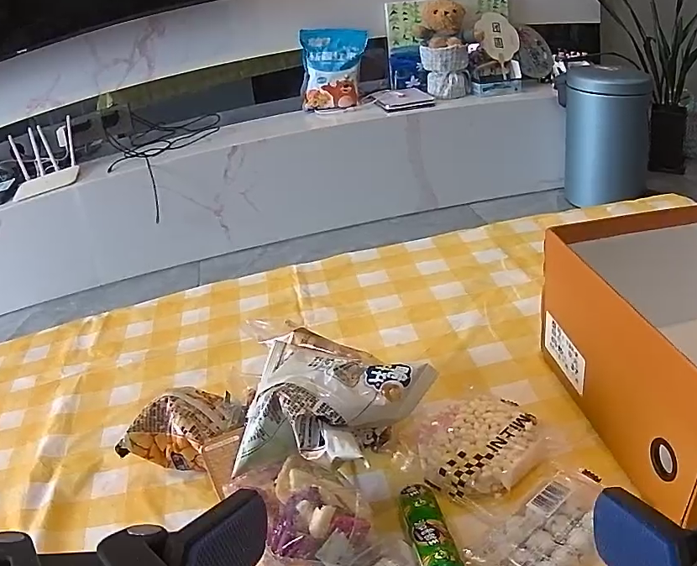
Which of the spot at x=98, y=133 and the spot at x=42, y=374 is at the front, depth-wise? The spot at x=42, y=374 is closer.
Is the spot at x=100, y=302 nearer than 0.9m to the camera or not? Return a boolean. False
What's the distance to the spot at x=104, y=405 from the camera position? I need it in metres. Roughly 0.51m from the viewpoint.
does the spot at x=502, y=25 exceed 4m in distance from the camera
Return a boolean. False
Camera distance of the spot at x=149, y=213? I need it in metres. Estimated at 1.59m.
